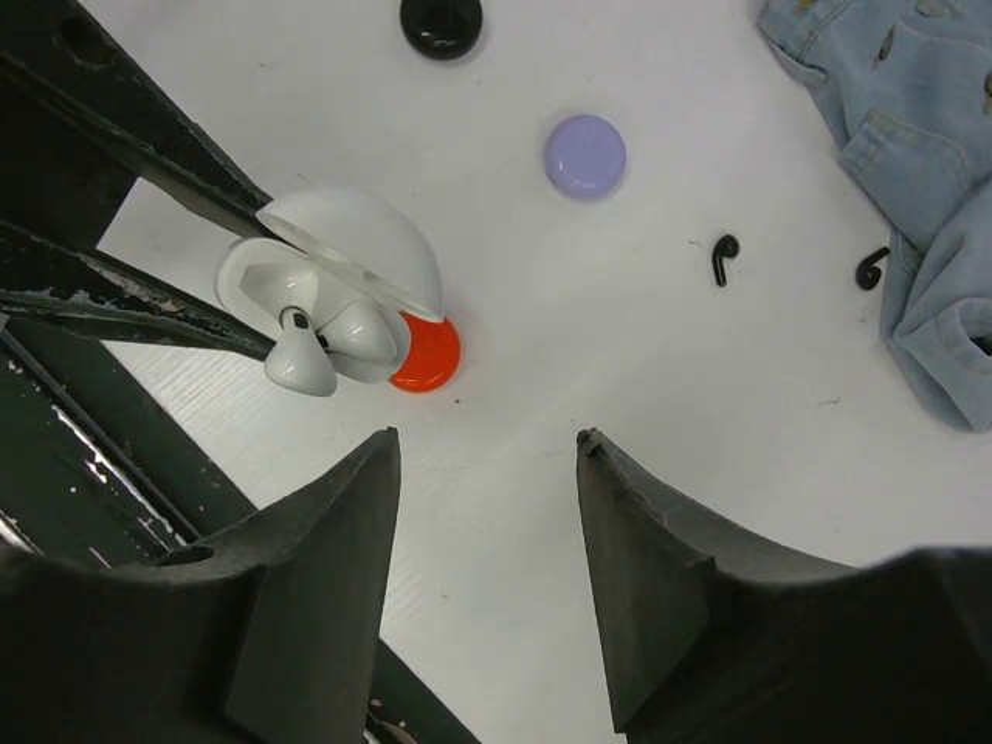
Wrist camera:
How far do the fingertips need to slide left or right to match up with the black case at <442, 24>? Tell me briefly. That's 2.8 cm to the left.
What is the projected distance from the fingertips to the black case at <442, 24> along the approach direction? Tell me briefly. Roughly 29.5 cm ahead of the tips.
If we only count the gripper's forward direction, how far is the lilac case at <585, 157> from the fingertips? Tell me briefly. Still 24.1 cm.
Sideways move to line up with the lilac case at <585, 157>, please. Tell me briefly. 5.5 cm to the right.
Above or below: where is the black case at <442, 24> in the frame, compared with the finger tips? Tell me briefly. The black case at <442, 24> appears above the finger tips in the frame.
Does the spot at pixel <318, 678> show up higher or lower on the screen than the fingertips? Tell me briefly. The spot at pixel <318, 678> is lower in the photo.
